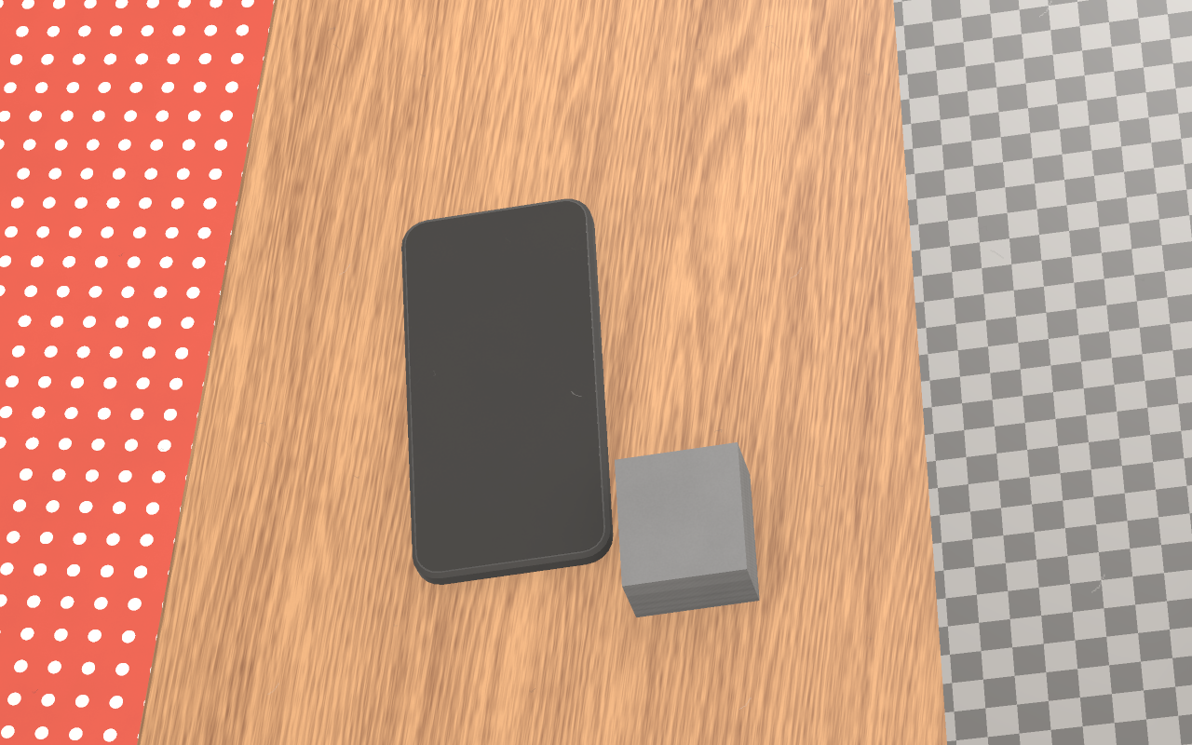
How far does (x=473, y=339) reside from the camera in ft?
5.358

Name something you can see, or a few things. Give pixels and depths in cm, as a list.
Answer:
- block [686, 530]: 155.9 cm

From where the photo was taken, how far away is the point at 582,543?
62.37 inches

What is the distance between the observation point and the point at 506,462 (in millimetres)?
1606

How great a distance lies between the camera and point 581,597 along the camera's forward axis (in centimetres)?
158.3

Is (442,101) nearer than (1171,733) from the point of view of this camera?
No

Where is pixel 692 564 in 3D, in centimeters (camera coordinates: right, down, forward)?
(3.3, 6.6, 155.2)

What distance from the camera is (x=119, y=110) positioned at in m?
2.488

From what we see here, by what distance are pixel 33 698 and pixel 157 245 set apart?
0.268 m

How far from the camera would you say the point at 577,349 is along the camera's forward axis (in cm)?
162.2

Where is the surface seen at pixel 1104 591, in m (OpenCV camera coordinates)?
(0.173, 0.074, 1.540)

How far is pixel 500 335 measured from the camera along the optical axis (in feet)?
5.353

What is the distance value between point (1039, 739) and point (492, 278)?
0.897ft

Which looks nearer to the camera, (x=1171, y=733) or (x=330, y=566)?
(x=1171, y=733)

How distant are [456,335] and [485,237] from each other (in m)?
0.041

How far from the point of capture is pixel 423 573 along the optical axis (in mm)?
1593

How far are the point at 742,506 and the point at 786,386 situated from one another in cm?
6.5
